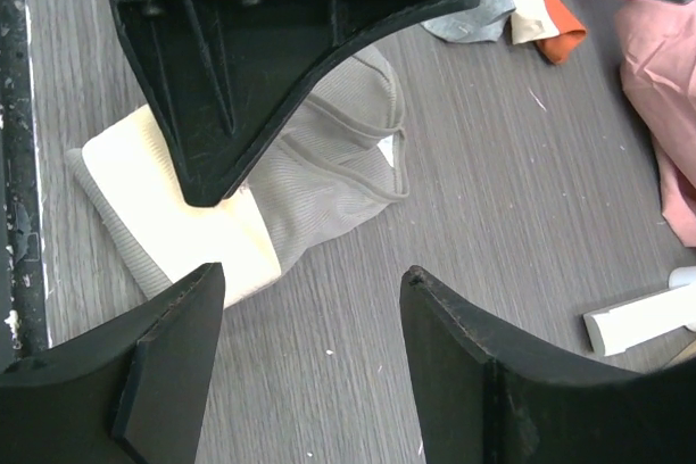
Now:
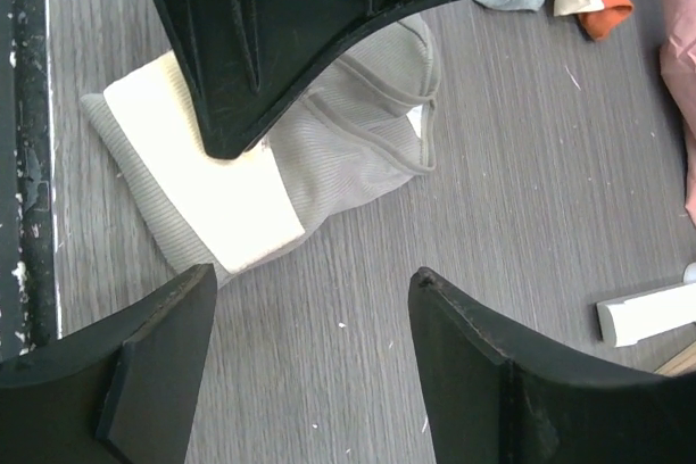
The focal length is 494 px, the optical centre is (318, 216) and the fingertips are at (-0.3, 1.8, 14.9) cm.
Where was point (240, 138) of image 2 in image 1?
[219, 183]
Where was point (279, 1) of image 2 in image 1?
[246, 40]
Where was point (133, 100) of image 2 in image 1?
[110, 153]
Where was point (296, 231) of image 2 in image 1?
[275, 263]
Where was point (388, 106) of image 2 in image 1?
[357, 139]
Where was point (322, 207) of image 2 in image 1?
[301, 240]
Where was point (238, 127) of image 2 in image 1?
[215, 172]
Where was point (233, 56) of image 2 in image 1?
[206, 100]
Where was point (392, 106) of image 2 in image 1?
[362, 139]
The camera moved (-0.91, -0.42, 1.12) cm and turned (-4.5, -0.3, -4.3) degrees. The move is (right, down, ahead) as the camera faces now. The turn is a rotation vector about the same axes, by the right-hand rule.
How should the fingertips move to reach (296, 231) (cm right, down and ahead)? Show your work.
Same point in image 1: (275, 263)
Lens distortion: small
Without the rotation = (275, 263) rotated by (4.5, 0.3, 4.3) degrees = (276, 221)
Shift in x = 276 - 296 = -20 px
Pixels from centre = 276 - 318 = -42 px
Depth = (focal length * move right - pixels from centre * move ahead) / shift = (494 * (-0.91) - (-42) * 1.12) / (-20) = (-449.54 - (-47.04)) / (-20) = -402.5 / (-20) = 20.1 cm
Right of the camera = (x - centre x) * depth / focal length = (296 - 318) * 20.1 / 494 = -0.9 cm
Down from the camera = (y - centre y) * depth / focal length = (231 - 216) * 20.1 / 494 = 0.6 cm
Offset = (right, down, depth) - fingertips = (-0.9, 0.6, 20.1) - (-0.3, 1.8, 14.9) = (-0.6, -1.2, 5.2) cm
Would closing now pinch that exact spot? no
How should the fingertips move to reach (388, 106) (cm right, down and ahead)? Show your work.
Same point in image 1: (357, 139)
Lens distortion: small
Without the rotation = (357, 139) rotated by (4.5, 0.3, 4.3) degrees = (367, 102)
Shift in x = 367 - 388 = -21 px
Pixels from centre = 367 - 318 = 49 px
Depth = (focal length * move right - pixels from centre * move ahead) / shift = (494 * (-0.91) - 49 * 1.12) / (-21) = (-449.54 - 54.88) / (-21) = -504.42 / (-21) = 24.0 cm
Right of the camera = (x - centre x) * depth / focal length = (388 - 318) * 24.0 / 494 = 3.4 cm
Down from the camera = (y - centre y) * depth / focal length = (106 - 216) * 24.0 / 494 = -5.3 cm
Offset = (right, down, depth) - fingertips = (3.4, -5.3, 24.0) - (-0.3, 1.8, 14.9) = (3.7, -7.1, 9.1) cm
Would closing now pinch that exact spot? no
